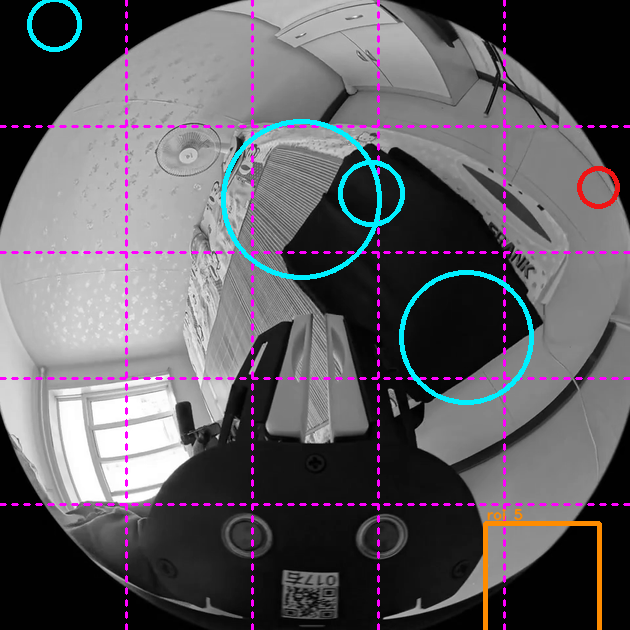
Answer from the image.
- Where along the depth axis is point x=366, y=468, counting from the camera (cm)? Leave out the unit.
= 4.1
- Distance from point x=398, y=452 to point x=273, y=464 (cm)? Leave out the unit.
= 3.7
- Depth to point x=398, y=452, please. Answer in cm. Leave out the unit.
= 4.4
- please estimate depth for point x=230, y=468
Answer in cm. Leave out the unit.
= 4.0
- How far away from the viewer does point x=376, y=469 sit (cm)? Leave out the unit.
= 4.1
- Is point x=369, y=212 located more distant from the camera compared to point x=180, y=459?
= No.
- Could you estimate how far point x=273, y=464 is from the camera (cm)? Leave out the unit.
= 4.3
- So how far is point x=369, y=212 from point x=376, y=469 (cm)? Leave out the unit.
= 25.1
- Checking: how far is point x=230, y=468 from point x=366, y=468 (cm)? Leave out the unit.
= 3.9
